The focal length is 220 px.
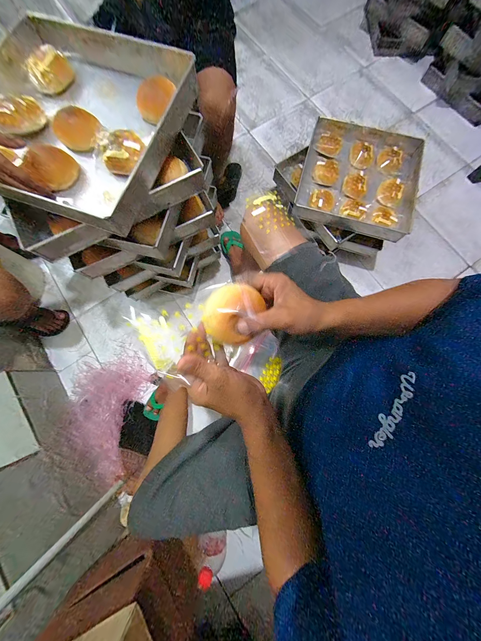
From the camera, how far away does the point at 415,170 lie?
2.803ft

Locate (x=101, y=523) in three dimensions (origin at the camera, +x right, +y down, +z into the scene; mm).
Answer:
(-460, 674, 717)

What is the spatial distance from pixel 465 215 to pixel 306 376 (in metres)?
1.36

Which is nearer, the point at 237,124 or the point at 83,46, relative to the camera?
the point at 83,46

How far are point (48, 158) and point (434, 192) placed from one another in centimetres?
156.9

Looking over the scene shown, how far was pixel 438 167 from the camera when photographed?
3.661ft

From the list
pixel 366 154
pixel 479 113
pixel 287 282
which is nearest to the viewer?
pixel 287 282

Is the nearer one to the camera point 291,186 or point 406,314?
point 406,314

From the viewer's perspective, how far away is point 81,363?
3.073 feet

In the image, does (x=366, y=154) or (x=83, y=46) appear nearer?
(x=83, y=46)

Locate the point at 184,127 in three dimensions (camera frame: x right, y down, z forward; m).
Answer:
(-0.160, -0.550, 0.618)

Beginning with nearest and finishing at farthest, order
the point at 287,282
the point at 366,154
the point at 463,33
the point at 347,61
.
the point at 287,282 → the point at 366,154 → the point at 463,33 → the point at 347,61

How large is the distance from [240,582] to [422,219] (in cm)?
156.3

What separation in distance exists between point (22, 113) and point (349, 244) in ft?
3.41

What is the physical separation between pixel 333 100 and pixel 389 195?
0.94 metres

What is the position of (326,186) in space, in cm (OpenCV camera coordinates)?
(33.3, -52.3, 84.1)

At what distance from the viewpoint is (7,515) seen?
0.54 m

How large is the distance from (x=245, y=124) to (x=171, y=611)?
6.282ft

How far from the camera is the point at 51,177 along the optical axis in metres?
0.45

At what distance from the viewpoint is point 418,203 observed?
3.569ft

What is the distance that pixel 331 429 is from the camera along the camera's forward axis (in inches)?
14.35

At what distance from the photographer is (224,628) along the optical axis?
477 mm

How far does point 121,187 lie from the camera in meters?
0.47
